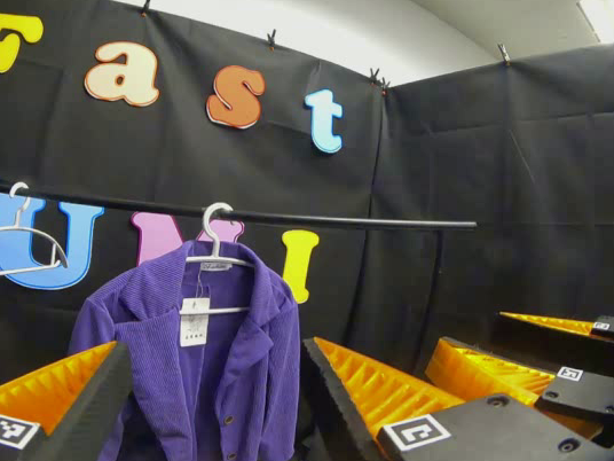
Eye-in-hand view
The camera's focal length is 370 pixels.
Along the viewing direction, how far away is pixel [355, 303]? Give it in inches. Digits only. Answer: 56.0
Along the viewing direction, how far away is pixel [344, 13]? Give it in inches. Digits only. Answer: 68.8
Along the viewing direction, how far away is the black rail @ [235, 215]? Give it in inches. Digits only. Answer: 21.3
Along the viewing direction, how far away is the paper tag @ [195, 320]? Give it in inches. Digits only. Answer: 21.4
